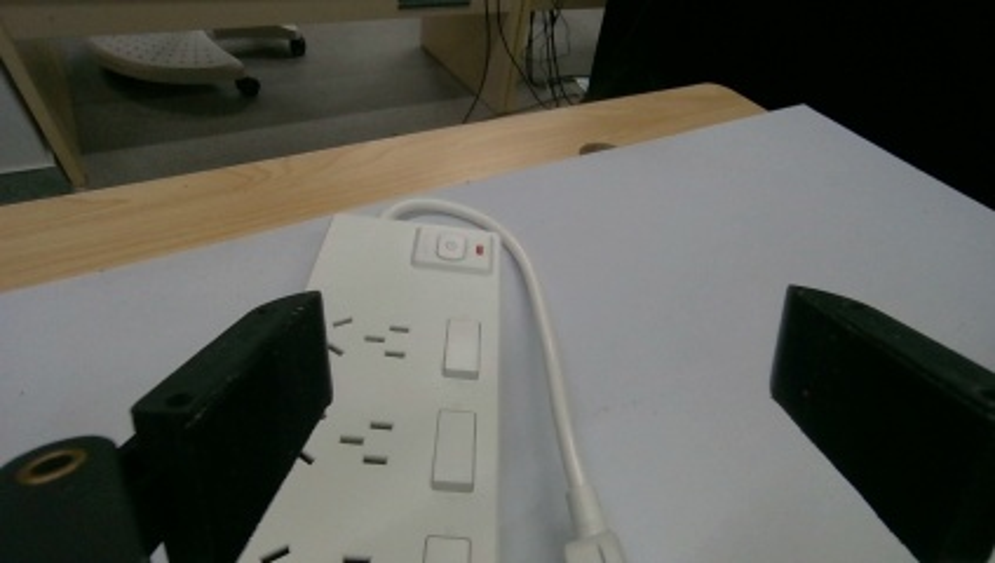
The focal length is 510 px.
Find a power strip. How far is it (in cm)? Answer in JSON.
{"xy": [386, 498], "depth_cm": 16.2}
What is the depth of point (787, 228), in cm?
35.1
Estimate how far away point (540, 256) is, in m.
0.293
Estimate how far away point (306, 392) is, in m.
0.086
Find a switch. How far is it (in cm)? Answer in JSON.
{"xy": [458, 421], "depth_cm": 18.4}
